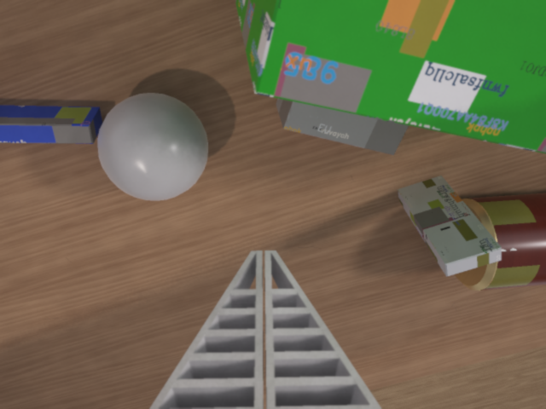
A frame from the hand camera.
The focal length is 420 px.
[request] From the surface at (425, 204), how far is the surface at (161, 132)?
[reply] 0.203 m.
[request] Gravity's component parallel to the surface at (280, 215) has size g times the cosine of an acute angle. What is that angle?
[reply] 90 degrees.
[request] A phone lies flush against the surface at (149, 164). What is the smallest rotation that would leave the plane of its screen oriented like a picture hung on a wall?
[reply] 80 degrees.
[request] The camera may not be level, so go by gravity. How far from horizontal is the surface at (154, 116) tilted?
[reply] 62 degrees.
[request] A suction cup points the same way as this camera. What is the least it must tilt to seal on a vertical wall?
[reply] 54 degrees.
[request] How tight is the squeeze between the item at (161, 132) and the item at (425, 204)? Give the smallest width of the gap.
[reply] 0.159 m.
